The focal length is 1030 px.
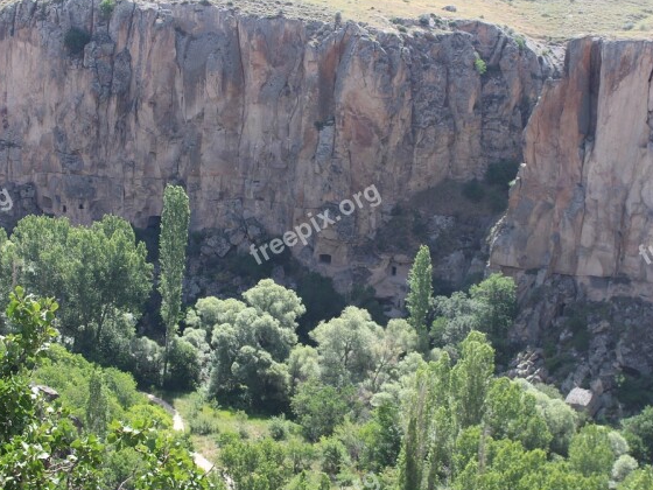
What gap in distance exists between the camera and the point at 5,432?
11.9 metres

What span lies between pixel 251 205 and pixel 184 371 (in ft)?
48.5

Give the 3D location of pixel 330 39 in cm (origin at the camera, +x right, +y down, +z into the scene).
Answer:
(23, -1151, 5800)

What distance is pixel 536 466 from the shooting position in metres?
30.4

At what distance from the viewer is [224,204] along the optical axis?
60.8 meters

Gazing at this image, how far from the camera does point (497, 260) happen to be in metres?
50.5

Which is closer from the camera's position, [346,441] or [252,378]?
[346,441]

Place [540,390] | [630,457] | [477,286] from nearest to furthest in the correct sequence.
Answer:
[630,457], [540,390], [477,286]

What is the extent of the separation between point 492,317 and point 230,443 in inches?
824

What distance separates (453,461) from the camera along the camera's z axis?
103 ft

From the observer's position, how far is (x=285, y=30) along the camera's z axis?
195 feet

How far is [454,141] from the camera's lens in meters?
58.3

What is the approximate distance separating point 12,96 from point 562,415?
41458 millimetres

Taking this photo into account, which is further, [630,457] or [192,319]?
[192,319]

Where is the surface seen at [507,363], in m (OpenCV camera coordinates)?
(8.11, 5.29, 46.08)

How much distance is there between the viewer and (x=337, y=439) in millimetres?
37503

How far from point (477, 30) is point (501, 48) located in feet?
6.48

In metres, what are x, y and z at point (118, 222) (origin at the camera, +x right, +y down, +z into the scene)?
(-10.24, -1.12, 51.04)

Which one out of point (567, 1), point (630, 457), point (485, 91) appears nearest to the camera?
point (630, 457)

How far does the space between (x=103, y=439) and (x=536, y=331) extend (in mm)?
21840

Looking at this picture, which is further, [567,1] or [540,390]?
[567,1]

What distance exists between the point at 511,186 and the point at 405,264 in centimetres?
773

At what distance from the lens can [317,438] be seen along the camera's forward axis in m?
40.6
